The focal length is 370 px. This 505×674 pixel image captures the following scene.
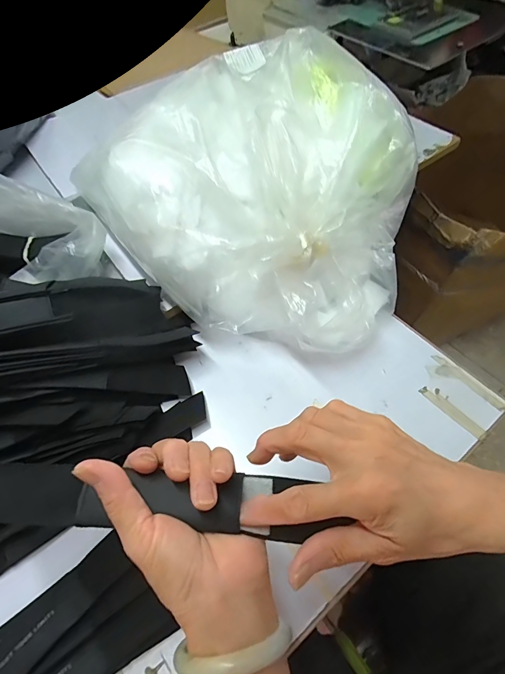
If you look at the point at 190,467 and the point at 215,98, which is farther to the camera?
the point at 215,98

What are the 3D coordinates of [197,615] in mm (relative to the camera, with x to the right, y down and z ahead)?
(-30, 152, 199)

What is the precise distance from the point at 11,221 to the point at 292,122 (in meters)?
0.39

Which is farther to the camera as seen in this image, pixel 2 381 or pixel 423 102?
pixel 423 102

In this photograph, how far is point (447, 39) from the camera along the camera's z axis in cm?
82.5

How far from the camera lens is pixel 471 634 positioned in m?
0.37

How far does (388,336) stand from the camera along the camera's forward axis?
0.45 meters

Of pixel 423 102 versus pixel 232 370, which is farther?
pixel 423 102

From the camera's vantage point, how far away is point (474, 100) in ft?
3.75

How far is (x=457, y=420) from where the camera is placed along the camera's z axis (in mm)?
400

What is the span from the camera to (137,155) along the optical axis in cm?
40.3

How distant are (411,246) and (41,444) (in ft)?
2.96

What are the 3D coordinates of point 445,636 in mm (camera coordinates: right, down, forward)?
(196, 303, 370)

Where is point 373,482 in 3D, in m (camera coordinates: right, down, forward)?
(0.068, 0.081, 0.204)

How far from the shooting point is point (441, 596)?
38.7 cm

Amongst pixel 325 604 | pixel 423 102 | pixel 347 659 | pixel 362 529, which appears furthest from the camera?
pixel 423 102

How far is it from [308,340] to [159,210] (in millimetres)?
212

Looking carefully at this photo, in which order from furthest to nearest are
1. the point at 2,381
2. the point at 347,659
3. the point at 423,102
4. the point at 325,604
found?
the point at 423,102 > the point at 347,659 > the point at 2,381 > the point at 325,604

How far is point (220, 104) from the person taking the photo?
16.68 inches

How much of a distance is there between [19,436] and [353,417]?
12.82 inches

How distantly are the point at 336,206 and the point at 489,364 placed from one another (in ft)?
3.71

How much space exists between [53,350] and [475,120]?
1443 millimetres

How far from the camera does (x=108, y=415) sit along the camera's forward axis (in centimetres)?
40.1
